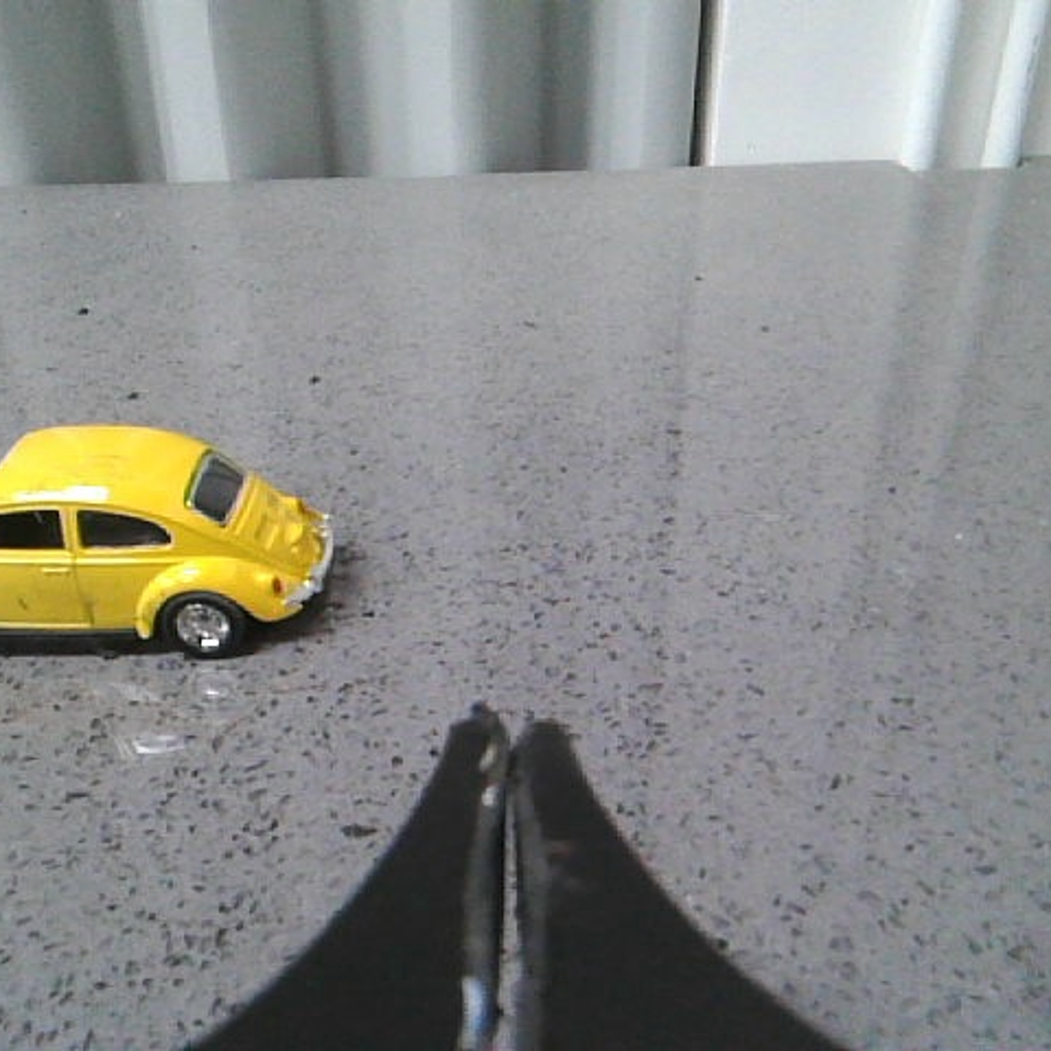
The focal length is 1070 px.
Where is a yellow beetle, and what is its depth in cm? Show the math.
Position in the image: (112, 526)
Edges: (79, 425), (79, 629)
Apparent span = 629 - 425 = 204 px
Physical span: about 4.7 cm
Distance = focal length * physical span / apparent span = 1070 * 4.7 / 204 = 24.7 cm
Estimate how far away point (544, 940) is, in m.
0.08
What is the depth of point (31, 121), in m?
0.60
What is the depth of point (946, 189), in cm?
58.8
